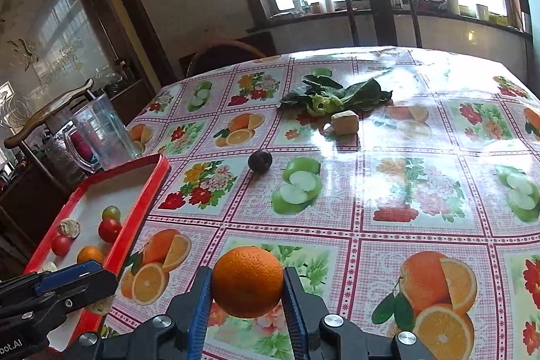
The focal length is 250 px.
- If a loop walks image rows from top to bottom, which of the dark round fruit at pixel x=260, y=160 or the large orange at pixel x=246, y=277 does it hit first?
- the dark round fruit
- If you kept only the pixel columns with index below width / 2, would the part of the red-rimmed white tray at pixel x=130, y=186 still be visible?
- yes
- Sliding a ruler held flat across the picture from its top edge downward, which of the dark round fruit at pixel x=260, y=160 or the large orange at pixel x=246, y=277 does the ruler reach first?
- the dark round fruit
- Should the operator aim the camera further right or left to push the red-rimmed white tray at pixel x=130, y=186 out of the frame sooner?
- right
